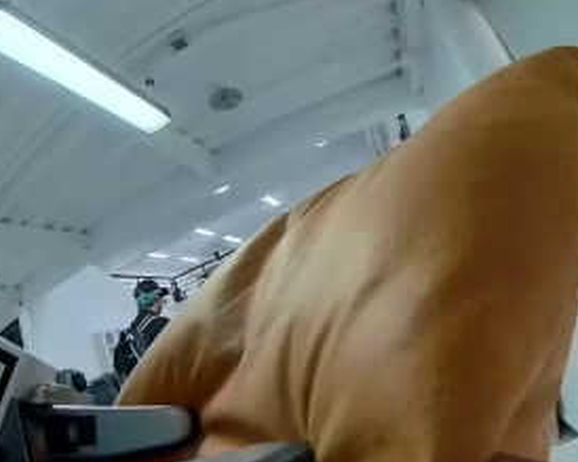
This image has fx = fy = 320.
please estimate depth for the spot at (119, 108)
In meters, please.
1.81
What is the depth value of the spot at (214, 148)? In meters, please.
3.13
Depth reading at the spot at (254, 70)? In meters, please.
2.31
